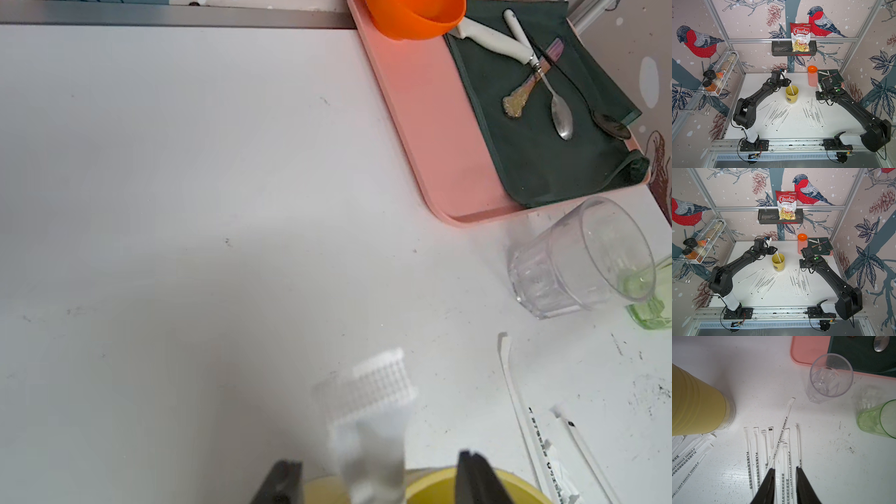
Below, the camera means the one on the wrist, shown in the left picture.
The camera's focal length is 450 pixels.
> Gripper pointing at the pink tray at (414, 106) with under 2 cm of offset from its axis?
No.
> how far ahead of the gripper tips is the pink tray at (414, 106) along its axis
(in centimeters)
About 37.5 cm.
